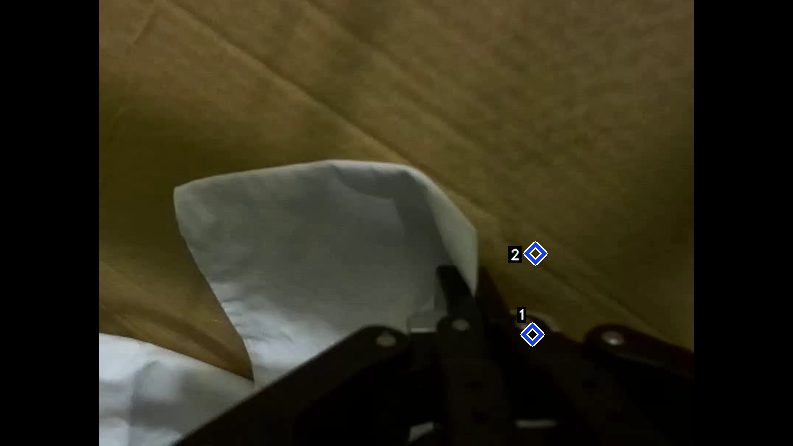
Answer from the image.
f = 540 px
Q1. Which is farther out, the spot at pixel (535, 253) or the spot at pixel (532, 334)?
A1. spot at pixel (535, 253)

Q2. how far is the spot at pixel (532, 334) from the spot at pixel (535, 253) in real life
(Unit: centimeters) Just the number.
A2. 7

